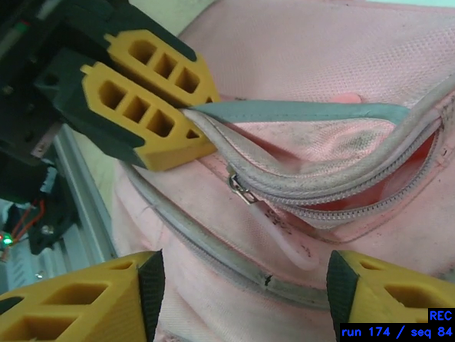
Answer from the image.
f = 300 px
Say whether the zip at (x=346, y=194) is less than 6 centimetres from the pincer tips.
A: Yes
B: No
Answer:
A
